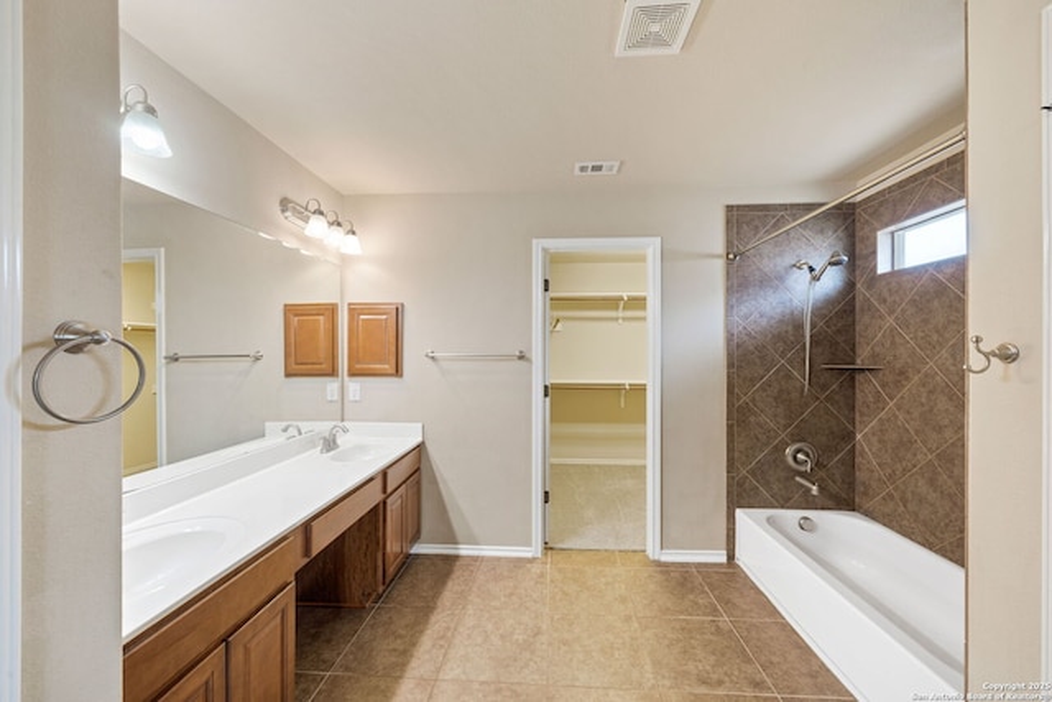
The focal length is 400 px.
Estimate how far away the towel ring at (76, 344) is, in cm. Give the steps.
Opposite edges: (31, 376), (146, 376)
Actual span ~ 19.8 cm
Span in pixels = 146 - 31 = 115 px
Distance from the camera = focal length * actual span / span in pixels = 400 * 19.8 / 115 = 68.9 cm
